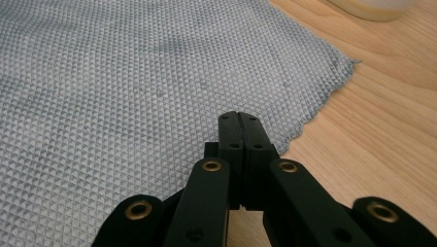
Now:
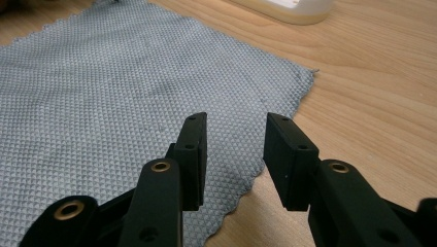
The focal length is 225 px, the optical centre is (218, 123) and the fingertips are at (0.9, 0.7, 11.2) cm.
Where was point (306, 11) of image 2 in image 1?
[379, 4]
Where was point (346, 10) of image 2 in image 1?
[430, 8]
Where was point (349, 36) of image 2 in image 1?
[433, 46]
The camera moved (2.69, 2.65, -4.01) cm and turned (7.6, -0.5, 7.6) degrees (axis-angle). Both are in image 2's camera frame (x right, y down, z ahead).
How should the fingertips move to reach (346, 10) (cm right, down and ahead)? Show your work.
Match in image 1: (430, 8)
Lens distortion: small
With the camera's turn undone = (430, 8) rotated by (-7.6, 0.5, -7.6) degrees = (406, 18)
Shift in x = 406 - 346 = 60 px
Pixels from centre = 406 - 218 = 188 px
Depth = (focal length × move right - pixels from centre × move ahead) / shift = (225 × 2.69 - 188 × (-4.01)) / 60 = (605.25 - (-753.88)) / 60 = 1359.13 / 60 = 22.7 cm
Right of the camera ≈ 13.1 cm
Down from the camera ≈ -11.5 cm
From the fingertips = (right, down, depth) - fingertips = (13.1, -11.5, 22.7) - (0.9, 0.7, 11.2) = (12.2, -12.2, 11.5) cm
Between the fingers? no
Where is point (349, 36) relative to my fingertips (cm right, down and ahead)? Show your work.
Match in image 1: (433, 46)
Lens distortion: small
With the camera's turn undone = (433, 46) rotated by (-7.6, 0.5, -7.6) degrees = (418, 51)
Shift in x = 418 - 349 = 69 px
Pixels from centre = 418 - 218 = 200 px
Depth = (focal length × move right - pixels from centre × move ahead) / shift = (225 × 2.69 - 200 × (-4.01)) / 69 = (605.25 - (-802)) / 69 = 1407.25 / 69 = 20.4 cm
Right of the camera ≈ 12.1 cm
Down from the camera ≈ -8.0 cm
From the fingertips = (right, down, depth) - fingertips = (12.1, -8.0, 20.4) - (0.9, 0.7, 11.2) = (11.2, -8.7, 9.2) cm
Between the fingers? no
